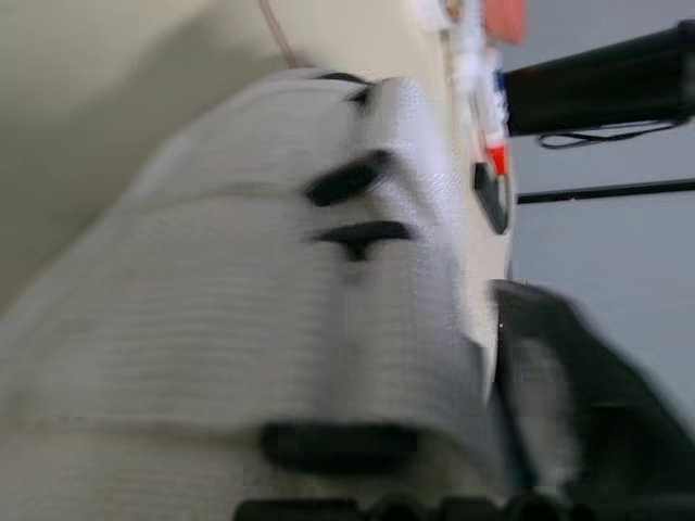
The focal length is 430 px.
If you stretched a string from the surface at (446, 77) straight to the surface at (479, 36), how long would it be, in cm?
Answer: Roughly 4.6 centimetres.
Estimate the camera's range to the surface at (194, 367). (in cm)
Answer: I'd estimate 6.7 centimetres.
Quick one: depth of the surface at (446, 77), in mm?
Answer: I'd say 280 millimetres.
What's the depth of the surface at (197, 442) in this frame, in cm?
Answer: About 6.5 centimetres from the camera.
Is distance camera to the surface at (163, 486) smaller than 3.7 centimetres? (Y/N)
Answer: N
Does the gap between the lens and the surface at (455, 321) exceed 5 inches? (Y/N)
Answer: N
